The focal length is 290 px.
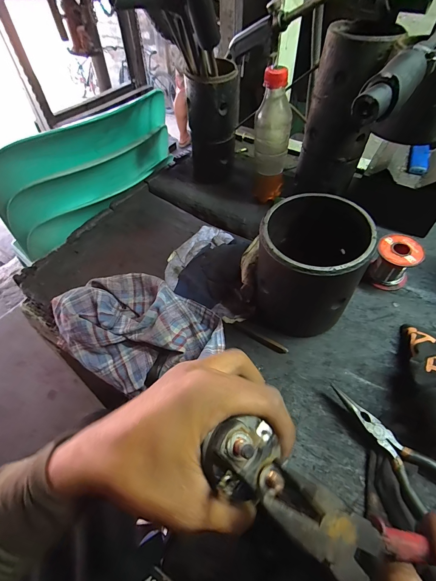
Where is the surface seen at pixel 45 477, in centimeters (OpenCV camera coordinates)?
(-11.0, 12.0, 18.5)

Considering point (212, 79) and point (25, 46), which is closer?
point (212, 79)

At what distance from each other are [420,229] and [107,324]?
47.4cm

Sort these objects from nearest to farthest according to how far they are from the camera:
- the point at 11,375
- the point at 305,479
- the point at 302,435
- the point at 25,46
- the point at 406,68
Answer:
1. the point at 305,479
2. the point at 406,68
3. the point at 302,435
4. the point at 11,375
5. the point at 25,46

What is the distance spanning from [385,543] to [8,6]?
8.819ft

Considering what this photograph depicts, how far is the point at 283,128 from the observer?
42.2 cm

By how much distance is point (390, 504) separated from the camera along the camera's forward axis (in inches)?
9.53

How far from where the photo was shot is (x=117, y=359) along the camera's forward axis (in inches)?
13.44

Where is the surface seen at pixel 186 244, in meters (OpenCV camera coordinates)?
(-0.050, -0.073, 0.457)

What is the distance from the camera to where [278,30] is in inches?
17.18

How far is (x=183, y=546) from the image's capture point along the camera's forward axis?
830mm

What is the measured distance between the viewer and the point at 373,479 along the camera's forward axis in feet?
0.85

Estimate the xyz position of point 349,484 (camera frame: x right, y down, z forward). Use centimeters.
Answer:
(11.9, 17.6, 26.1)

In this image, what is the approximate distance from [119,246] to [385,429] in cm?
42.2

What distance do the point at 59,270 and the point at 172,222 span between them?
0.19 meters

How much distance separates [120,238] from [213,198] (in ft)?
0.58

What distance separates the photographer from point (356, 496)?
0.835 feet

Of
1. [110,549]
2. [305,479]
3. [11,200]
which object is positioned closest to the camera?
[305,479]

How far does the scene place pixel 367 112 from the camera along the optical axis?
205 mm

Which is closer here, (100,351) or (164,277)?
(100,351)

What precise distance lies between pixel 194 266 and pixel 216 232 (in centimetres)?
7.6

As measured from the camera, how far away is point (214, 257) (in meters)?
0.42

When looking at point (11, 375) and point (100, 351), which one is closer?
point (100, 351)
